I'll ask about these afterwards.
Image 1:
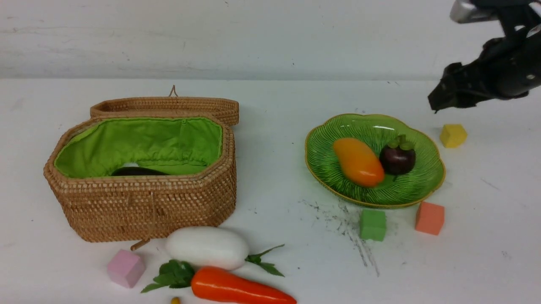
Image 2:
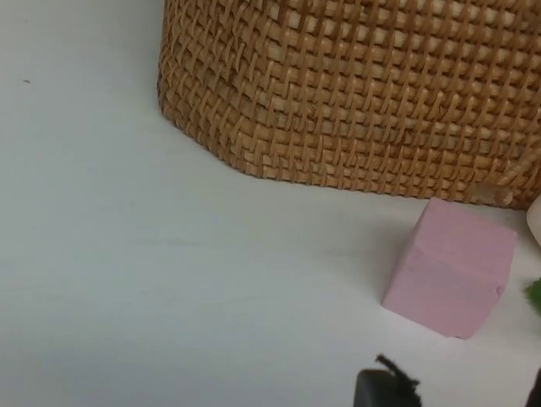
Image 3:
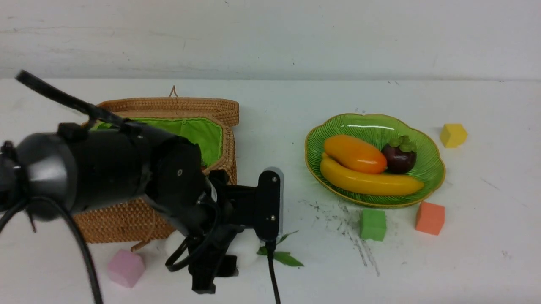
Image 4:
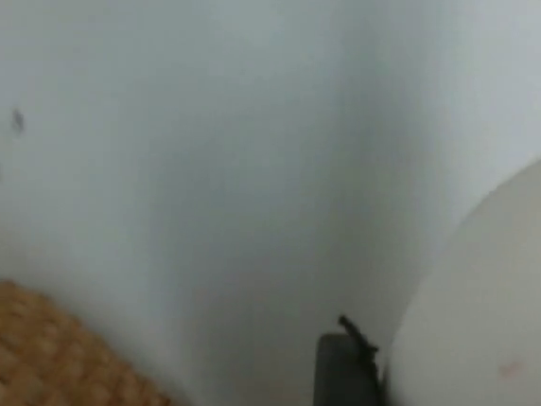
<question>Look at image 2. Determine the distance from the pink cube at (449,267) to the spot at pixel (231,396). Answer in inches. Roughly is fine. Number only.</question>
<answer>3</answer>
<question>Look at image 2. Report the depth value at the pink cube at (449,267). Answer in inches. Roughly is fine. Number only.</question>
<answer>10</answer>
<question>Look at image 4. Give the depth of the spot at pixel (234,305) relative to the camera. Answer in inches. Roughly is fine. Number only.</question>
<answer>8</answer>
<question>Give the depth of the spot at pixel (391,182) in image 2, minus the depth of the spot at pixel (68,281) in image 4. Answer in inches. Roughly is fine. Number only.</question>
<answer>5</answer>
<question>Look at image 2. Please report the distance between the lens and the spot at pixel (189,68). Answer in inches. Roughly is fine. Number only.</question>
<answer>12</answer>
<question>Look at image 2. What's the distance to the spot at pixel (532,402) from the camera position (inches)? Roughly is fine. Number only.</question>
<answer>4</answer>
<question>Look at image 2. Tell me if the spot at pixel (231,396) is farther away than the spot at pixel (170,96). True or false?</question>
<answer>False.</answer>
